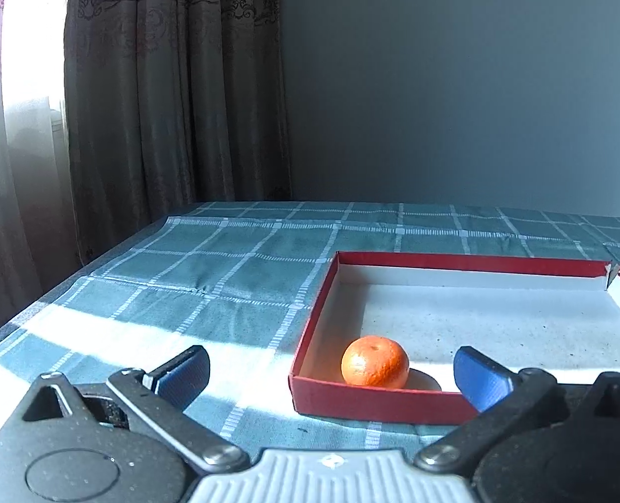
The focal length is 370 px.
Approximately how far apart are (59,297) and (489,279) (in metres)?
0.486

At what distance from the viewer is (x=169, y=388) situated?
0.340ft

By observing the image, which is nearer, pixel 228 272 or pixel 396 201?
pixel 228 272

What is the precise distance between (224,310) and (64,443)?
28.9 cm

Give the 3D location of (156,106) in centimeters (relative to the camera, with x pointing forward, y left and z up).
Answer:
(78.0, 36.6, 34.1)

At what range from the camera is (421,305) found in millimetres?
324

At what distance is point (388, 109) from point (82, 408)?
47.59 inches

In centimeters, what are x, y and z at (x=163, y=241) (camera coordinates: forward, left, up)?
(53.4, 22.2, 1.7)

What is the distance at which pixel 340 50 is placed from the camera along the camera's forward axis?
1126mm

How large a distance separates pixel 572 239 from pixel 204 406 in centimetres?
53.6

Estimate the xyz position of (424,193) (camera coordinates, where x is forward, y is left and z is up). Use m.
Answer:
(1.181, -0.375, 0.193)

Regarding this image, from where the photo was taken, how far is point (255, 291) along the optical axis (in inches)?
14.58

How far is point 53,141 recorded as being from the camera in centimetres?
65.0

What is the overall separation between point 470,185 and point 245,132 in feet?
2.452

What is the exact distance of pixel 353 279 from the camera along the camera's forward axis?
0.369 meters

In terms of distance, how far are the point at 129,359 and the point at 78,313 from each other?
12.3cm

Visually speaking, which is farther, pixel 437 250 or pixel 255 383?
pixel 437 250

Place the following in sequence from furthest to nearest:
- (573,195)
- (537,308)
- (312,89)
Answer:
1. (312,89)
2. (573,195)
3. (537,308)

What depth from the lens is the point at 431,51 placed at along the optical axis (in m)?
0.996

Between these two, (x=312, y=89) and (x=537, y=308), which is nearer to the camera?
(x=537, y=308)

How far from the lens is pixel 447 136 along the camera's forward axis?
3.517 feet

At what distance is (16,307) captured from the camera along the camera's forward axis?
0.592 metres

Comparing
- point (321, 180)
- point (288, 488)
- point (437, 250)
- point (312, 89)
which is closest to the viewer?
point (288, 488)
